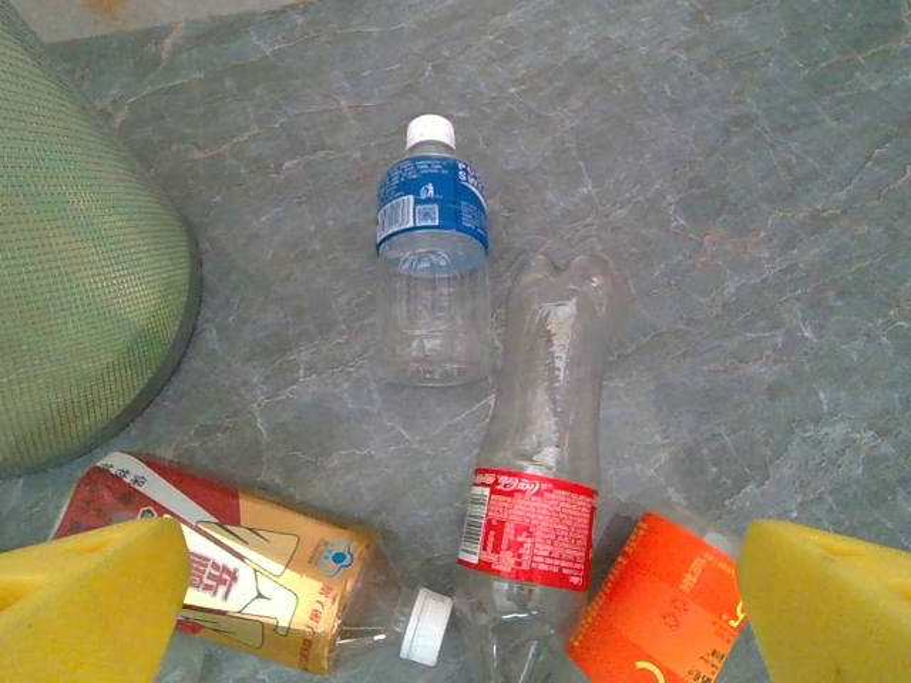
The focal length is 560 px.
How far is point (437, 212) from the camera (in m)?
0.295
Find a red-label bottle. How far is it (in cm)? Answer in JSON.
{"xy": [534, 470], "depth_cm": 25.1}
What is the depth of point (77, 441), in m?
0.309
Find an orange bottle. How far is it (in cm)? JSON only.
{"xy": [655, 612], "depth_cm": 23.3}
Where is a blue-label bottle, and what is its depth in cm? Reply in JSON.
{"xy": [432, 271], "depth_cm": 28.7}
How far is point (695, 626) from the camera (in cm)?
22.9
